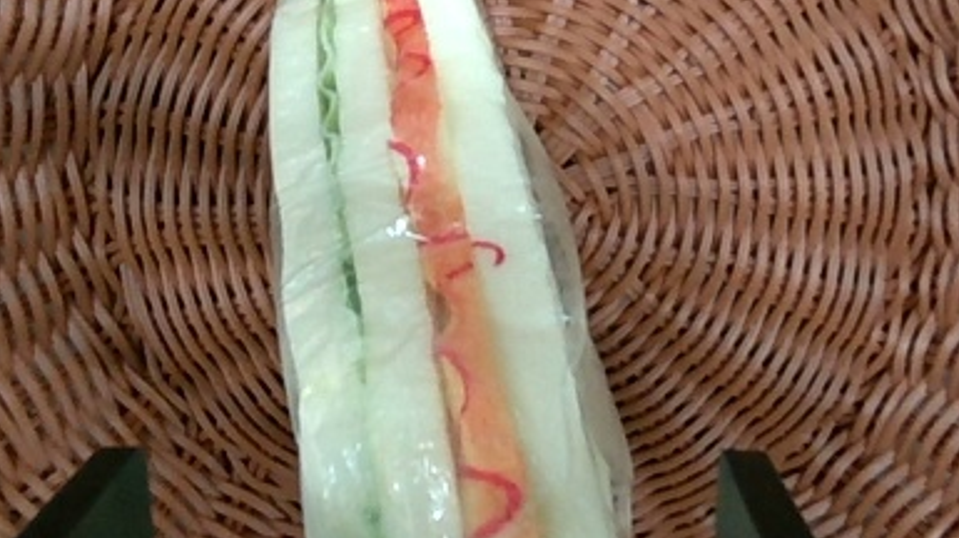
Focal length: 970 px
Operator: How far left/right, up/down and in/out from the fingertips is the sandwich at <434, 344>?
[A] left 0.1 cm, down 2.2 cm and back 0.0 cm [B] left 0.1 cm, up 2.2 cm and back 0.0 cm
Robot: B
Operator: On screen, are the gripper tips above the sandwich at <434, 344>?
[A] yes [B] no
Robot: B
